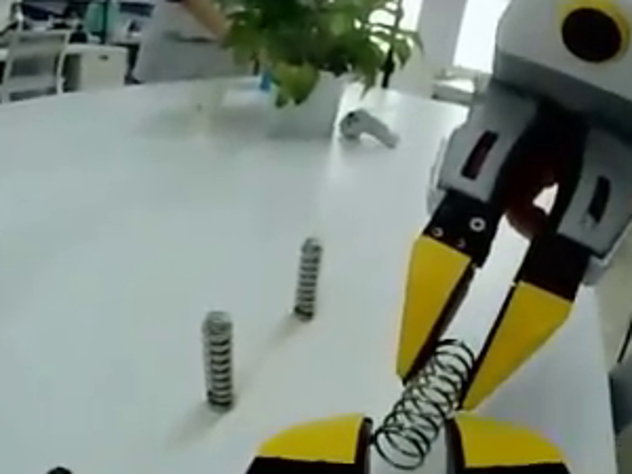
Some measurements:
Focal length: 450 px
<question>Is the spring at column 428, row 401 less than 28 centimetres away from where the picture was taken? Yes or no?</question>
<answer>Yes</answer>
<question>what is distance of the spot at pixel column 548, row 416 to the camera
Round it. Say it as you would aloud.</question>
<answer>Twenty-three centimetres</answer>
<question>What distance separates the spot at pixel column 106, row 91 from the camera? Round it. Say it as you would aloud.</question>
<answer>One hundred nine centimetres</answer>
